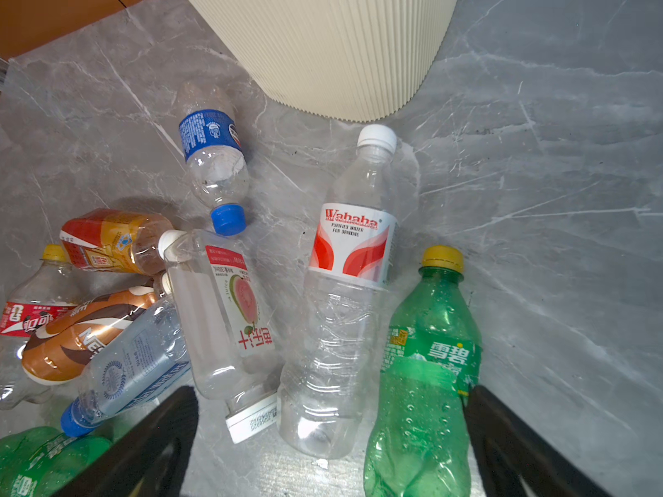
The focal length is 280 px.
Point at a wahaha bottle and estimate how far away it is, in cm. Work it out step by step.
Location: (324, 373)
Edges: (304, 281), (380, 297)
Span in pixels = √((380 - 304)² + (297 - 281)²) = 78 px
Actual span ≈ 5.5 cm
Distance = focal length × actual span / span in pixels = 280 × 5.5 / 78 = 19.7 cm
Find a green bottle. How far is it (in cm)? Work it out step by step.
Location: (418, 444)
Edges: (382, 369), (477, 377)
Span in pixels = √((477 - 382)² + (377 - 369)²) = 95 px
Actual span ≈ 5.7 cm
Distance = focal length × actual span / span in pixels = 280 × 5.7 / 95 = 16.8 cm
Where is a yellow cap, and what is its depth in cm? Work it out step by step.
Location: (440, 256)
Edges: (424, 254), (463, 261)
Span in pixels = √((463 - 424)² + (261 - 254)²) = 40 px
Actual span ≈ 2.8 cm
Distance = focal length × actual span / span in pixels = 280 × 2.8 / 40 = 19.6 cm
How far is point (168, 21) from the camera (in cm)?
41.8
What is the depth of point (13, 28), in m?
0.500
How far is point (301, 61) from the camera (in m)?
0.221
